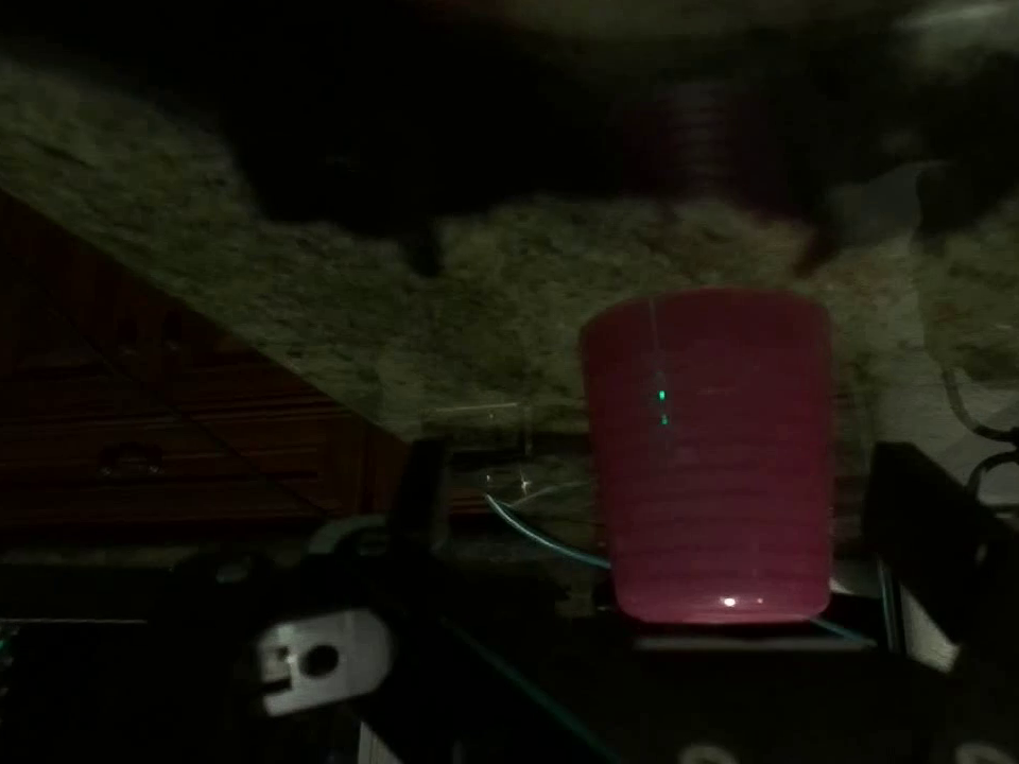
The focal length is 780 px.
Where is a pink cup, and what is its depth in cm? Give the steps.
Pixel: (712, 457)
Endpoints: (594, 460), (833, 453)
Apparent size = sqrt((833 - 594)^2 + (460 - 453)^2) = 239 px
Actual size: about 6.5 cm
Distance = focal length * actual size / apparent size = 780 * 6.5 / 239 = 21.2 cm
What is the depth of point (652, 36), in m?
0.13
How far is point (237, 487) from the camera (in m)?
1.04
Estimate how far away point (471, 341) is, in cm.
24.9
